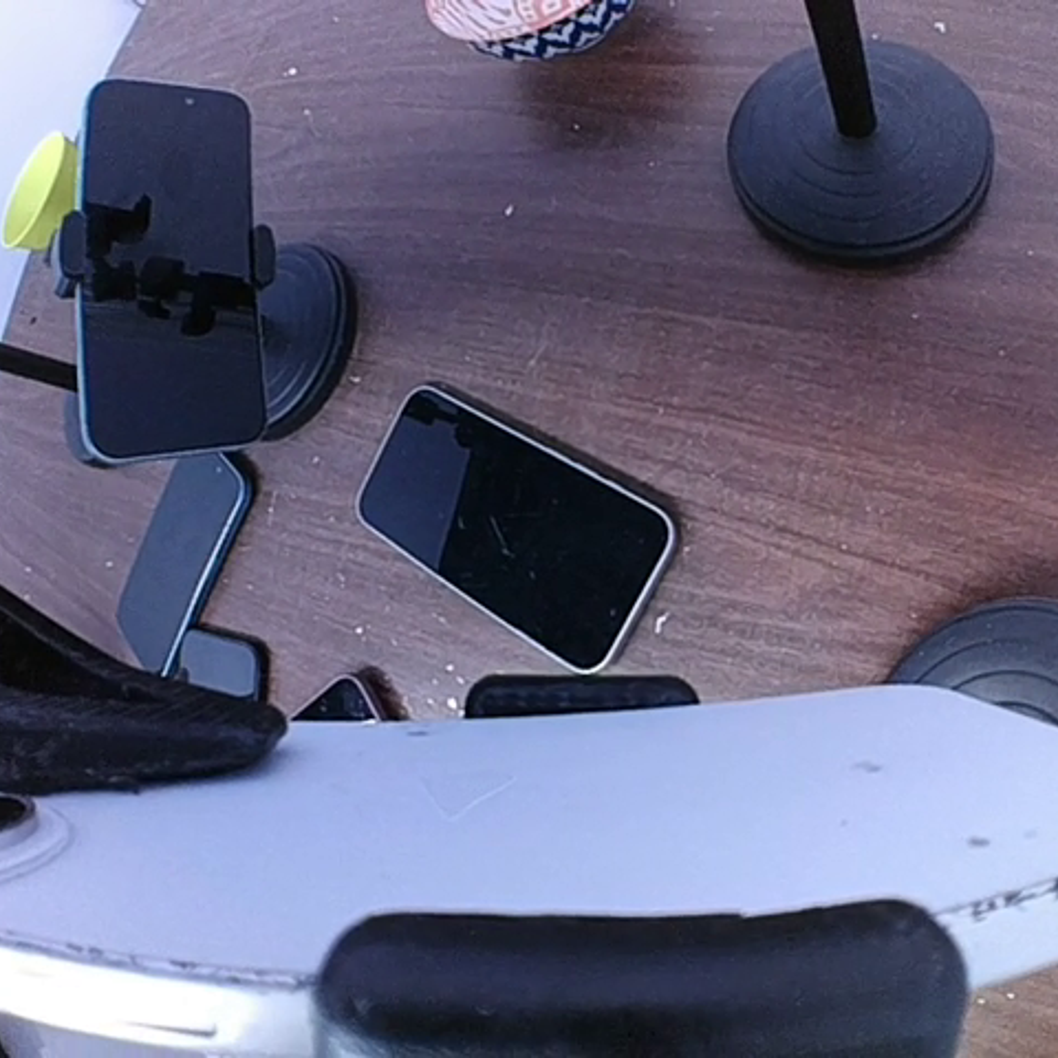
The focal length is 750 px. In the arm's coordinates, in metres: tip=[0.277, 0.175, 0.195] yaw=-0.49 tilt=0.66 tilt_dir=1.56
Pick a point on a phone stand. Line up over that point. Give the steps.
Phone stand: at (858, 142)
Going straight down, the gripper lands at: (801, 741)
Offset right in the picture ≈ 0.042 m
Offset up in the picture ≈ 0.229 m
Picture right, in the arm's axes = (cos(yaw), sin(yaw)) = (cos(-0.49), sin(-0.49)) = (0.882, -0.471)
Picture up, in the arm's axes = (-sin(yaw), cos(yaw)) = (0.471, 0.882)
Move = offset right * picture right + offset up * picture up = 0.042 * (0.882, -0.471) + 0.229 * (0.471, 0.882) = (0.145, 0.182) m
Target = tip + move = (0.277, 0.175) + (0.145, 0.182) = (0.422, 0.357) m
Length of the move = sqrt(0.145^2 + 0.182^2) = 0.233 m
Lined up already (within 0.02 m)? 0.233 >= 0.02, so no
